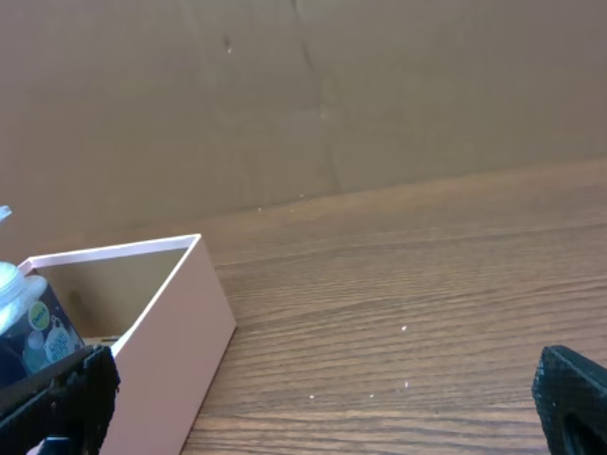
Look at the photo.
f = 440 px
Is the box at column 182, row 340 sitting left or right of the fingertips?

Left, I think.

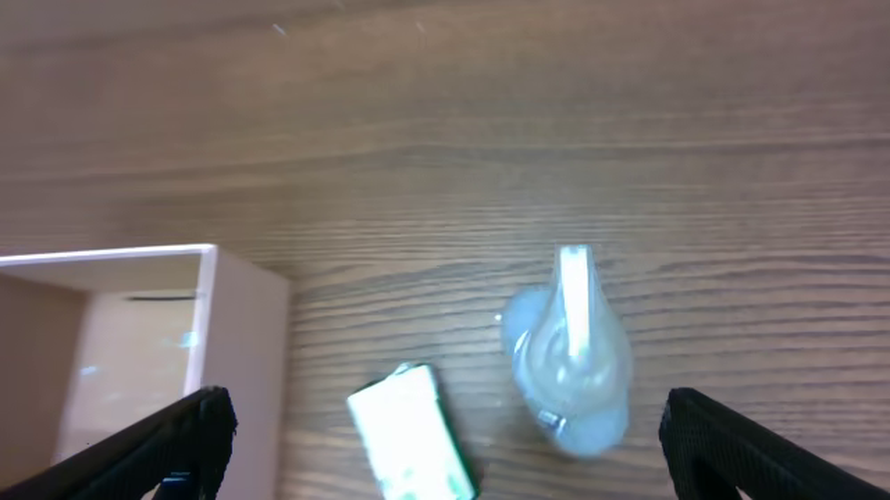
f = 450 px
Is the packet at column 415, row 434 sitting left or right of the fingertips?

Left, I think.

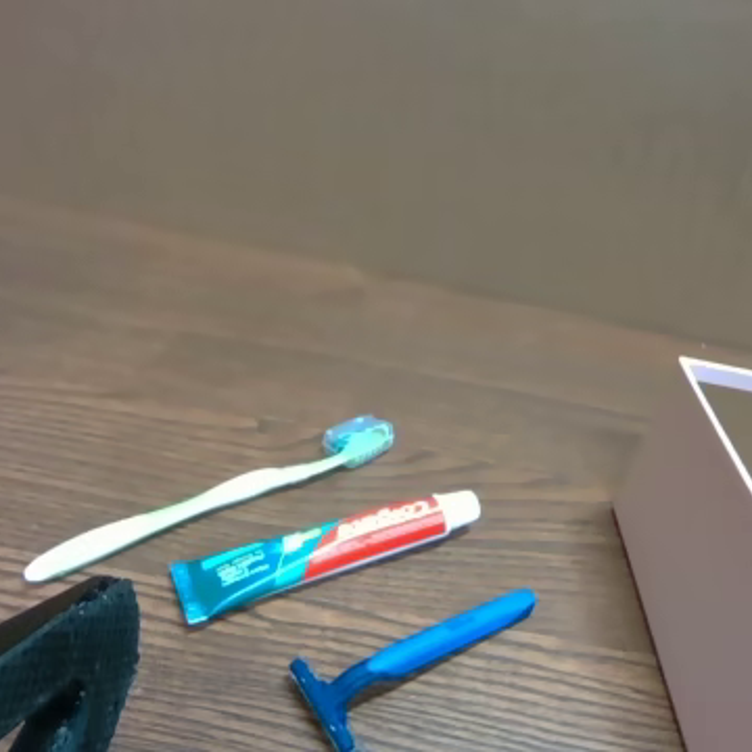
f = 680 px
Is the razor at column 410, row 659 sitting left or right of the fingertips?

Left, I think.

